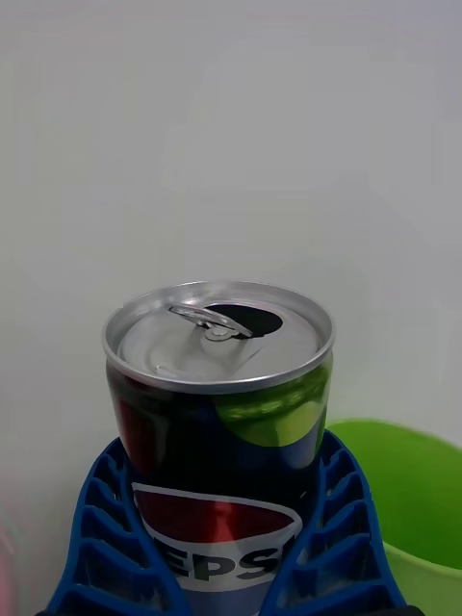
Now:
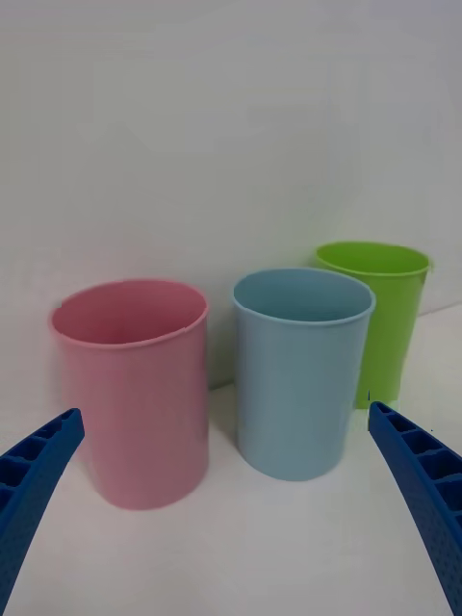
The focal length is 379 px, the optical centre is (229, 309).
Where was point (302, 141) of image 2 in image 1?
[301, 263]
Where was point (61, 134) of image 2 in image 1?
out of view
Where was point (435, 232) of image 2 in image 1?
out of view
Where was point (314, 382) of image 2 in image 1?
out of view
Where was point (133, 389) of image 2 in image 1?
out of view
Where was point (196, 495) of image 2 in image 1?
out of view
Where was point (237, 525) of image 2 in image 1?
out of view
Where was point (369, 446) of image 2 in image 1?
out of view
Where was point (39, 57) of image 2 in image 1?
out of view
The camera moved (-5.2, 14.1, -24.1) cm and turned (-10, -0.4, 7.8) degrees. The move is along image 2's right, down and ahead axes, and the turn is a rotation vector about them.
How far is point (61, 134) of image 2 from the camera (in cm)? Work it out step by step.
Match in image 1: out of view, so can't triangulate
Estimated depth ≈ 39.7 cm
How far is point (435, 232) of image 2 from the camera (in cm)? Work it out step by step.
Match in image 1: out of view, so can't triangulate
Estimated depth ≈ 73.2 cm
